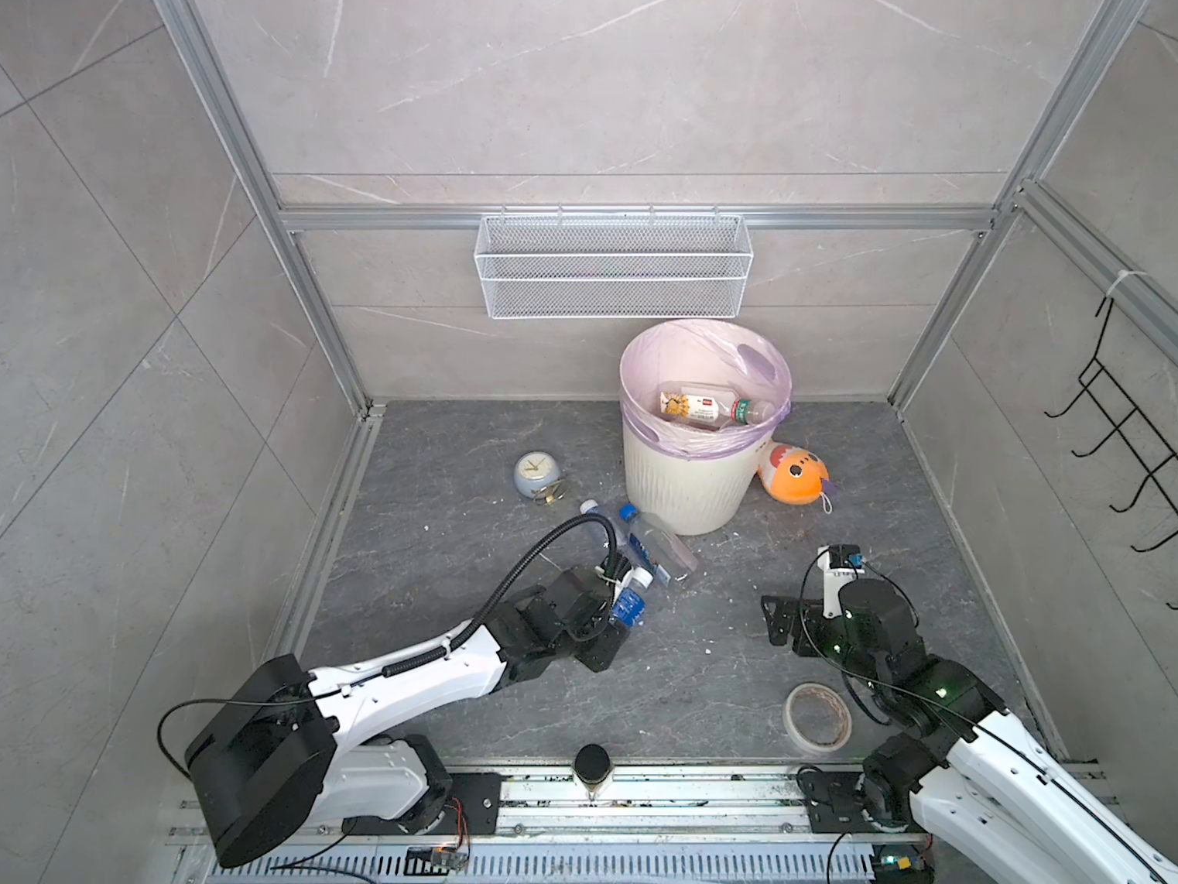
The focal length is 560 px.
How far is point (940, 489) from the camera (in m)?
1.146
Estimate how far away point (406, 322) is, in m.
1.105
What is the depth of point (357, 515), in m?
1.057
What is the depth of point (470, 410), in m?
1.211
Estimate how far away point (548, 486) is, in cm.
104.6
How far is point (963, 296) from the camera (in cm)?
102.9
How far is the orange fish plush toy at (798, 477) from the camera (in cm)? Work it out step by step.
Edges: (790, 504), (806, 450)
Physical size ≈ 10.0 cm
Size in pixels = √((806 − 790)² + (504 − 450)²) = 56 px
Distance from the camera = focal length × physical size ÷ size in pixels = 560 × 10.0 ÷ 56 = 100.0 cm
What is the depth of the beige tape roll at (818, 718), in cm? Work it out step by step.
Edges: (784, 718), (852, 718)
Physical size ≈ 10.0 cm
Size in pixels = 852 − 784 = 68 px
Distance from the camera = focal length × physical size ÷ size in pixels = 560 × 10.0 ÷ 68 = 82.4 cm
